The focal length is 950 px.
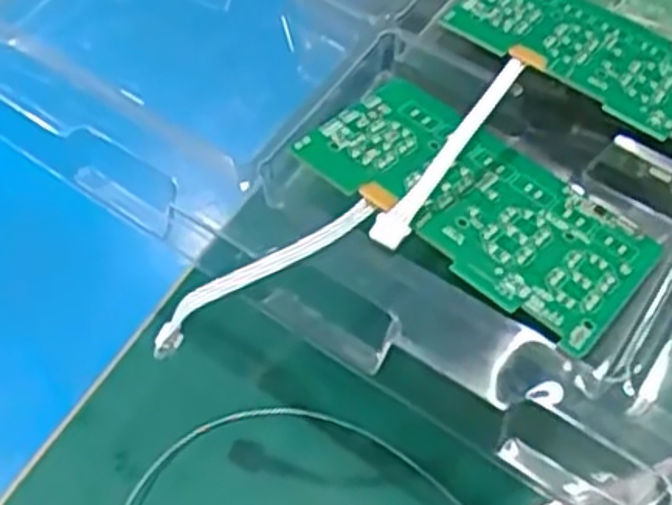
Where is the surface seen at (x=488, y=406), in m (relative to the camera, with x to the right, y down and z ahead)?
(0.050, 0.051, 0.324)

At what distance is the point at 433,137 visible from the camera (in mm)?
397

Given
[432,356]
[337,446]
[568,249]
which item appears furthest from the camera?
[337,446]

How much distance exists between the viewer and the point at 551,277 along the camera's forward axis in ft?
1.161

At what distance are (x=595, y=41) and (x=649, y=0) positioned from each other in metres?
0.088

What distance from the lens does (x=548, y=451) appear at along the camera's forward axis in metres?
0.336

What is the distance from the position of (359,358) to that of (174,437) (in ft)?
0.313

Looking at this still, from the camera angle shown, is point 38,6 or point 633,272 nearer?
point 633,272

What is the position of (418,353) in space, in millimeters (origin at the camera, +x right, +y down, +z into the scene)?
(27, 34, 326)

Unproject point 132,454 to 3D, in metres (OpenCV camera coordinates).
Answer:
(-0.083, 0.082, 0.392)

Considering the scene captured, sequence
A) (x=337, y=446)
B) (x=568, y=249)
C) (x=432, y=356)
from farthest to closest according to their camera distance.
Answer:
(x=337, y=446) → (x=568, y=249) → (x=432, y=356)

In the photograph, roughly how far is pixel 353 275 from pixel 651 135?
0.451 feet

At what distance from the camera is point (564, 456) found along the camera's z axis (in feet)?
1.106

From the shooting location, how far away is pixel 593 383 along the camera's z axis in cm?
33.5

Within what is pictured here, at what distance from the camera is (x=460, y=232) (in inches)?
14.11

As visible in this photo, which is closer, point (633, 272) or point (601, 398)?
point (601, 398)

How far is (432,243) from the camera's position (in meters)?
0.351

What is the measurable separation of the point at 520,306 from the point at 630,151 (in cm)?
9.2

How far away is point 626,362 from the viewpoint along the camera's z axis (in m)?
0.345

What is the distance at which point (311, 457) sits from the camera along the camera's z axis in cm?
40.3

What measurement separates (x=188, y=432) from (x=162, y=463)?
1.8 cm

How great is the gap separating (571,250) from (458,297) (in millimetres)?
54

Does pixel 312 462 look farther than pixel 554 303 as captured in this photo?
Yes
